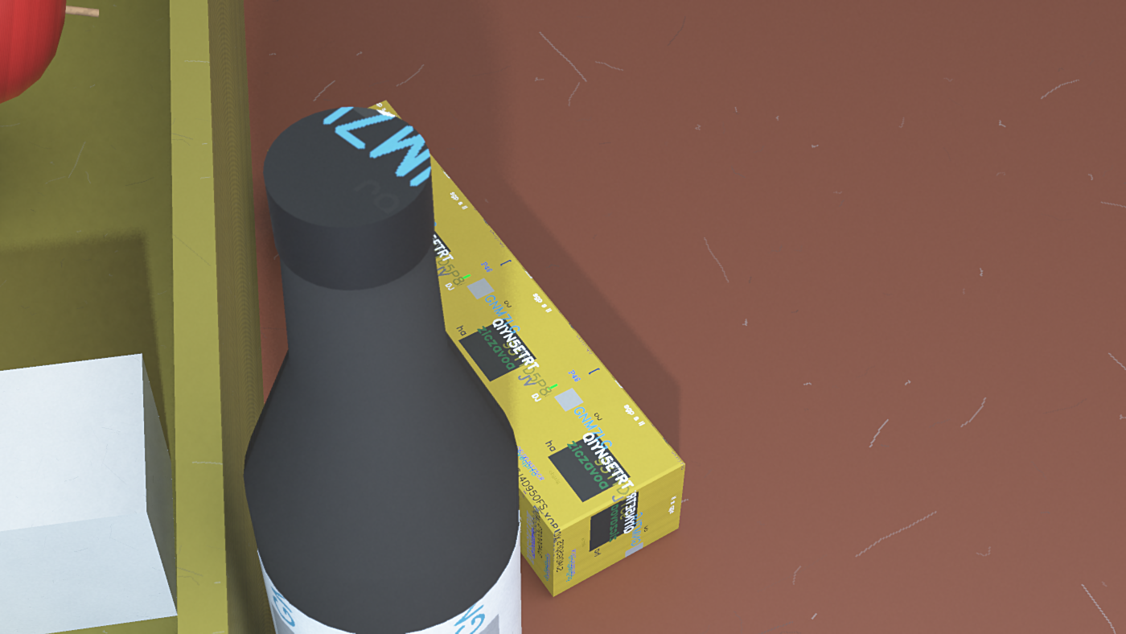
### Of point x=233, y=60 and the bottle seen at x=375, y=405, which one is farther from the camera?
point x=233, y=60

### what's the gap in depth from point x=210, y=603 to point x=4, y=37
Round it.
14 cm

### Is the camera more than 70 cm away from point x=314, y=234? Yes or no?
no

